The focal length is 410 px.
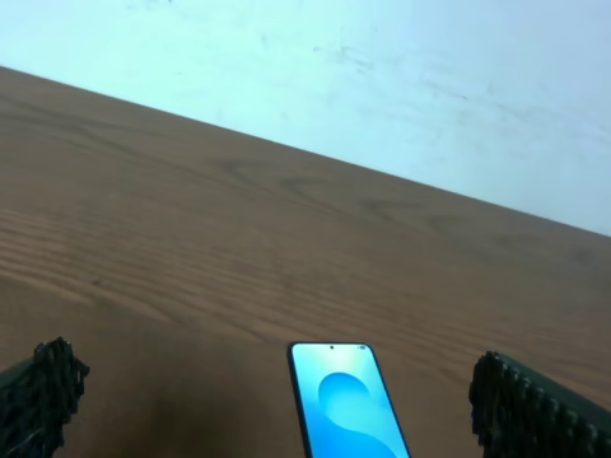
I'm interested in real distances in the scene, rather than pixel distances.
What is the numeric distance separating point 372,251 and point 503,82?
0.299 meters

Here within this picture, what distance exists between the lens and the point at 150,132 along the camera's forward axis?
1.726 ft

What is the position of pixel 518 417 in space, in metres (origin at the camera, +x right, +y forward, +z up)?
(0.042, 0.084, -0.037)

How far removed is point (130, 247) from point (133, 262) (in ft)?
0.063

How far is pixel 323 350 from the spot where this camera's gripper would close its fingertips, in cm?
25.6

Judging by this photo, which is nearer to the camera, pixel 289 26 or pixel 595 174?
pixel 289 26

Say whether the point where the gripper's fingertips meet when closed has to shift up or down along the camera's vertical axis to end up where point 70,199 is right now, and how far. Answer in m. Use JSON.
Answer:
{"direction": "up", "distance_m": 0.063}

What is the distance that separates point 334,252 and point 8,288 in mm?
304

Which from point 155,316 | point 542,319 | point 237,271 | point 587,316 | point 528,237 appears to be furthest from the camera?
point 528,237

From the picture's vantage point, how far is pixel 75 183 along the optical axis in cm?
40.9

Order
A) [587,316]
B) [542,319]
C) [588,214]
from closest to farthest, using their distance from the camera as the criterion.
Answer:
[542,319]
[587,316]
[588,214]

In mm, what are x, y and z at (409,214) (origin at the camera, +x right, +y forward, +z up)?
(140, 575, 20)

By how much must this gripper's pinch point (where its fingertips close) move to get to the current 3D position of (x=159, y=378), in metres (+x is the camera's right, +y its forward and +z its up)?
(-0.096, 0.191, -0.072)

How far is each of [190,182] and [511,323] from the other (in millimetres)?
389

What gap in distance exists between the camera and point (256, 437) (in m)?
0.278

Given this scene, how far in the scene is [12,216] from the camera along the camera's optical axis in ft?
1.145

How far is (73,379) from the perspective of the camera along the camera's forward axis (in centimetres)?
9.6

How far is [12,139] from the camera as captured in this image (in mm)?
428

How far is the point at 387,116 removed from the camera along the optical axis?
590mm

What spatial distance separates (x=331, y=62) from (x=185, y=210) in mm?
278

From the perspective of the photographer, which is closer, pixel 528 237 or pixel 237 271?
pixel 237 271

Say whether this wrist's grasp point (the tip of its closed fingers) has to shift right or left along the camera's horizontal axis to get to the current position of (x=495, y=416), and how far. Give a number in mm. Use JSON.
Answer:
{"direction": "right", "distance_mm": 49}

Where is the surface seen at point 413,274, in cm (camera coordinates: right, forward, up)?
(12.0, 47.4, -5.1)

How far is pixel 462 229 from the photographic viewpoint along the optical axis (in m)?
0.588

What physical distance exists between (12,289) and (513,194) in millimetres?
673

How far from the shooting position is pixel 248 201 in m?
0.479

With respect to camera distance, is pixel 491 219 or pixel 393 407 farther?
pixel 491 219
